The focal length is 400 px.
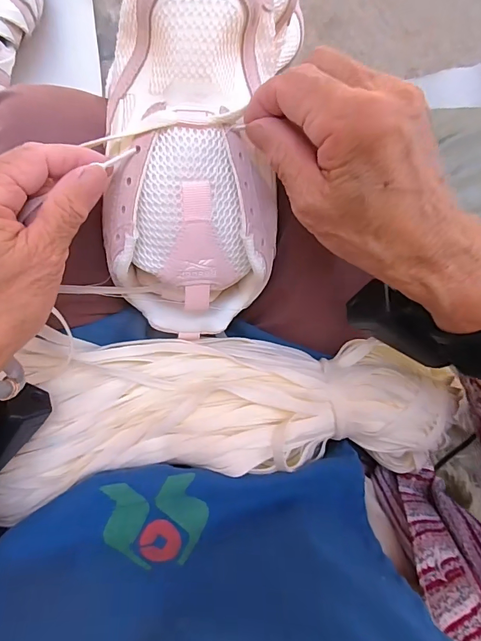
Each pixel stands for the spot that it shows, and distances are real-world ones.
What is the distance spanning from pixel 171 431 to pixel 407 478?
0.602 feet

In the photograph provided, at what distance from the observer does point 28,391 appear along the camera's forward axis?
0.24 meters

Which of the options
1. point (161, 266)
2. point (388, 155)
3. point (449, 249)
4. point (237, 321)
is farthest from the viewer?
point (237, 321)

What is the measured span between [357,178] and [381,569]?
195 millimetres

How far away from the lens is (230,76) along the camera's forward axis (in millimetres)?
207

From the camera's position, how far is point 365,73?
0.572 ft

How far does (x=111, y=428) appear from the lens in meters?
0.26

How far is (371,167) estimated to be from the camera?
16.7 centimetres

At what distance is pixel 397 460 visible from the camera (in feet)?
1.03

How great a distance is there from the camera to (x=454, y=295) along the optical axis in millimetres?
191

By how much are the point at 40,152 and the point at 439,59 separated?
0.81 meters

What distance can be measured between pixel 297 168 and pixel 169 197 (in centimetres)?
6.7

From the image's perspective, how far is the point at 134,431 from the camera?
0.872 feet

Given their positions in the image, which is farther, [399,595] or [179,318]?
[179,318]

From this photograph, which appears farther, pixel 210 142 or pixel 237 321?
pixel 237 321

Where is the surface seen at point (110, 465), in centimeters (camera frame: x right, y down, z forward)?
(-9.0, 9.8, 26.7)

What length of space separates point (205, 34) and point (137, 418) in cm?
22.5

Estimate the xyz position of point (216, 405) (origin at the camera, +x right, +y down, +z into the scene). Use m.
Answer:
(-0.017, 0.054, 0.260)

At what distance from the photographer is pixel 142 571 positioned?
0.749ft

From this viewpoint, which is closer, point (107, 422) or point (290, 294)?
point (107, 422)

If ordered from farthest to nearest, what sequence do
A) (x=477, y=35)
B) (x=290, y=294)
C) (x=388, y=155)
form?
1. (x=477, y=35)
2. (x=290, y=294)
3. (x=388, y=155)

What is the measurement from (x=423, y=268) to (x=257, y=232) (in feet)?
0.28

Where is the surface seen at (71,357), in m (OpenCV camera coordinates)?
(-0.113, 0.025, 0.254)
